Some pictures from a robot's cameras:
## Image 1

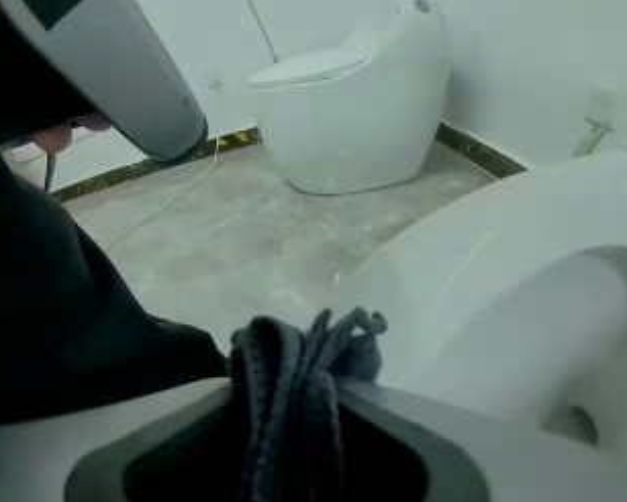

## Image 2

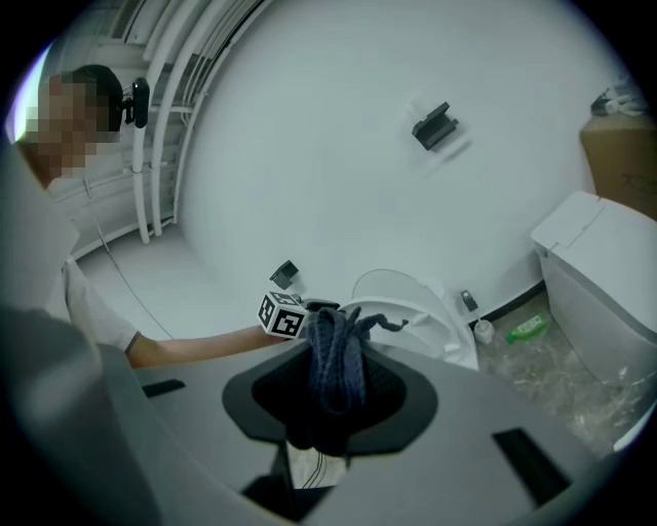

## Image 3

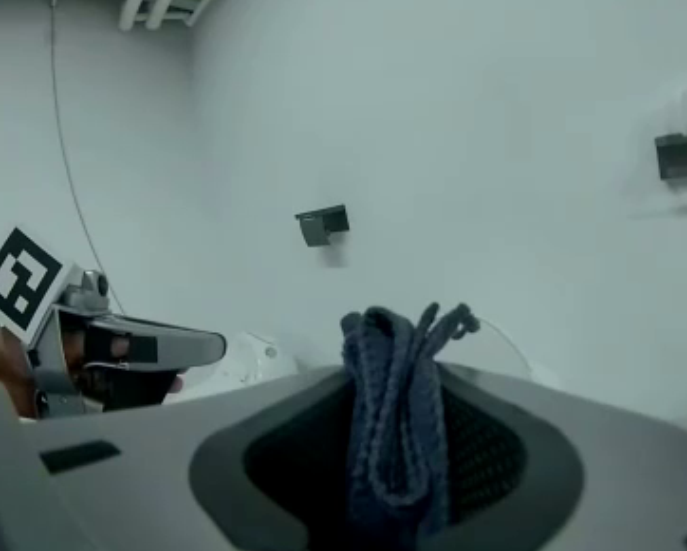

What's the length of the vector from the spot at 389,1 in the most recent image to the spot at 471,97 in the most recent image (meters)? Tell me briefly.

approx 0.46 m

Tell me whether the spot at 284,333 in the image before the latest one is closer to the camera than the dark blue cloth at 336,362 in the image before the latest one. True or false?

false

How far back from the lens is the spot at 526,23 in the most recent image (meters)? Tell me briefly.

Around 0.45 m.

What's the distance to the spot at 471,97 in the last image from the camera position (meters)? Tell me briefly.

Somewhere near 0.62 m.

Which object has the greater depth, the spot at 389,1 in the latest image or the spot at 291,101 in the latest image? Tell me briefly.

It's the spot at 291,101 in the latest image.

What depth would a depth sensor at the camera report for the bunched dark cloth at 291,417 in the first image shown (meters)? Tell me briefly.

Close to 0.09 m.

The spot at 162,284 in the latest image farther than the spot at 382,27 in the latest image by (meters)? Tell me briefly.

Roughly 0.89 m farther from the camera.

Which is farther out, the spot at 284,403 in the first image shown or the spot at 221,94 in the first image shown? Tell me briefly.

The spot at 221,94 in the first image shown sits farther back.

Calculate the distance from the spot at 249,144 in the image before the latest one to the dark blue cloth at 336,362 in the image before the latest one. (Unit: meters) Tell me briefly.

1.17 m or so.

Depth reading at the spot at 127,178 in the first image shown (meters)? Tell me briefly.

Roughly 1.57 m.

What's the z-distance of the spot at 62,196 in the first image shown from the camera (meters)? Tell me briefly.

1.54 m.

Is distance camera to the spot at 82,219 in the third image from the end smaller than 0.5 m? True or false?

false

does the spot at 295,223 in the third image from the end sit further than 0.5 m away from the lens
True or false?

true

